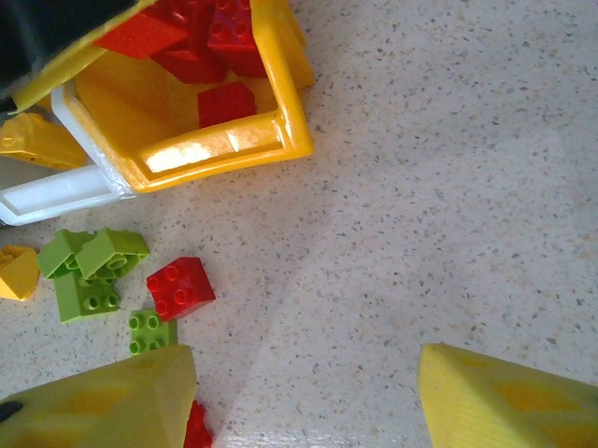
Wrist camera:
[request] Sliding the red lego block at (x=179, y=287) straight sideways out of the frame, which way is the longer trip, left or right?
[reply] Right.
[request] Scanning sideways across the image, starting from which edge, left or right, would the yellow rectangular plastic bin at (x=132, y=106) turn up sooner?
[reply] Left.
